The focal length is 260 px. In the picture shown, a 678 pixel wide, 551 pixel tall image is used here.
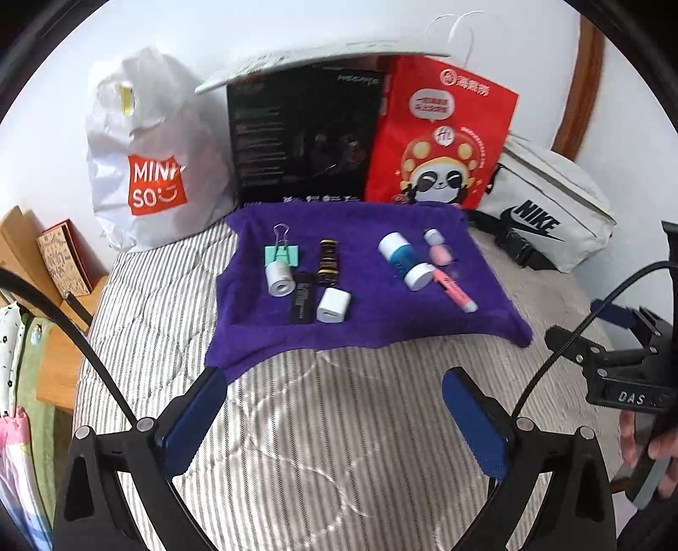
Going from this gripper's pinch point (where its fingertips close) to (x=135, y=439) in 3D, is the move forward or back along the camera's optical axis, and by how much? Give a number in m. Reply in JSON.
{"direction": "back", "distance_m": 0.076}

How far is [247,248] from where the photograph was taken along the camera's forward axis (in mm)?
307

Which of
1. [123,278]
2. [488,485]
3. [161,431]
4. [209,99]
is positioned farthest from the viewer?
[123,278]

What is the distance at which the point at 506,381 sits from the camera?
25.1 centimetres

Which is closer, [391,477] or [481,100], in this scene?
[391,477]

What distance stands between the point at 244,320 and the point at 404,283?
0.199 meters

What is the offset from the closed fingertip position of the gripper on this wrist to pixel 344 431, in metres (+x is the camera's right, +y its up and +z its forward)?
(0.009, -0.092, 0.086)

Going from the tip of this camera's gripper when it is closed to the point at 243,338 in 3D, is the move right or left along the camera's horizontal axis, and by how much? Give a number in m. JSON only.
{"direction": "left", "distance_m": 0.085}

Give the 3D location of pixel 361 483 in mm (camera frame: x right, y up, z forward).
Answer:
(24, -167, 185)

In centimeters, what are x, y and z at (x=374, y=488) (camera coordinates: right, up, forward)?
(3.5, -17.2, 18.2)

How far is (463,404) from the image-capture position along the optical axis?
8.7 centimetres

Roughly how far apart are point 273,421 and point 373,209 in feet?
1.036

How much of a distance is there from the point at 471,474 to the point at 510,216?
1.446ft

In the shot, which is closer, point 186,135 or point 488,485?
point 488,485

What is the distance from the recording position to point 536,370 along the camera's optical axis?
25.8 centimetres

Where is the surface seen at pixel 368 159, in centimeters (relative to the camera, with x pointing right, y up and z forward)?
(5.2, 20.8, 35.9)

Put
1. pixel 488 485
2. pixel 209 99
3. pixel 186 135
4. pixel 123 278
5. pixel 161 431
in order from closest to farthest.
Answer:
1. pixel 161 431
2. pixel 488 485
3. pixel 186 135
4. pixel 209 99
5. pixel 123 278

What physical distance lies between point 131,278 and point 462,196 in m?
0.573

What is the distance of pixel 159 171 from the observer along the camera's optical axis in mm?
235

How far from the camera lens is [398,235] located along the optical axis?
330 mm

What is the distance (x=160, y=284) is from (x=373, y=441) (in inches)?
12.89

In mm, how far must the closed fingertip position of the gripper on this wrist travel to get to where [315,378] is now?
128

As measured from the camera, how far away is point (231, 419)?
0.697ft

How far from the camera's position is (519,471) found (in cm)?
4.5

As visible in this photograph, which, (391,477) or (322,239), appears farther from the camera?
(322,239)

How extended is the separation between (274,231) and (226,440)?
0.908 feet

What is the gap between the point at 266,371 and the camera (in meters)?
0.247
